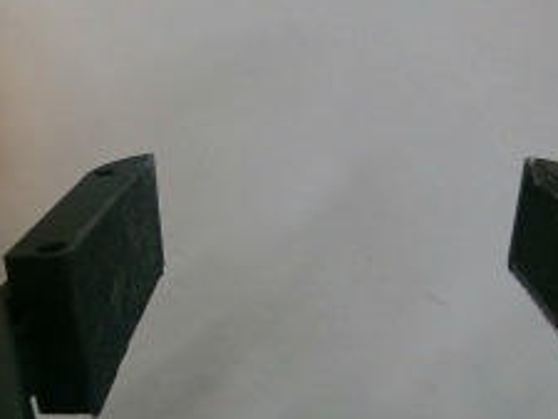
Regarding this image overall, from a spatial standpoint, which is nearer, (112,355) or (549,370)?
(112,355)

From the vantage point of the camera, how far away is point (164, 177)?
6.62 inches

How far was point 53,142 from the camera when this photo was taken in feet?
0.560

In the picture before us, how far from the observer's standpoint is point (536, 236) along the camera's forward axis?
0.098 m

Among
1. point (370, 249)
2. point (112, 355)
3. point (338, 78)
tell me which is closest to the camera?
point (112, 355)

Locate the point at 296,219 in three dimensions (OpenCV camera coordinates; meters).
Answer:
(0.006, 0.003, 0.165)

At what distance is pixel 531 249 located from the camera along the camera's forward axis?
10.0 centimetres

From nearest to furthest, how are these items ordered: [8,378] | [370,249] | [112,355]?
[8,378] → [112,355] → [370,249]

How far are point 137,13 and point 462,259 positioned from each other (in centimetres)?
14.2

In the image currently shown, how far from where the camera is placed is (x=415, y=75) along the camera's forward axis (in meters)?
0.194

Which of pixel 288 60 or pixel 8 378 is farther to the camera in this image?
pixel 288 60

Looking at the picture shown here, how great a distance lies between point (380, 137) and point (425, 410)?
87mm

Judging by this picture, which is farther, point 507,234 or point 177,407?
point 507,234

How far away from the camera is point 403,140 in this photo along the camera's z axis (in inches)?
7.13

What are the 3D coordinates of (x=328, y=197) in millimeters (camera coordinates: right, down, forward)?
(16, -4, 169)

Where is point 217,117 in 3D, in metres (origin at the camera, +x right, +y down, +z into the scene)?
(-0.020, -0.030, 0.179)

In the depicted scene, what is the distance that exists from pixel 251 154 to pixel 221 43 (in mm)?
48

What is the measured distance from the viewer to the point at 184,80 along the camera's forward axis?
0.185 metres

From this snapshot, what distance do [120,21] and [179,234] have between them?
0.286 ft

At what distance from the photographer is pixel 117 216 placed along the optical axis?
0.090 meters

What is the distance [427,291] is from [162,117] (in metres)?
0.100

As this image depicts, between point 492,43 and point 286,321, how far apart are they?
0.448 feet

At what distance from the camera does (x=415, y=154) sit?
179 mm
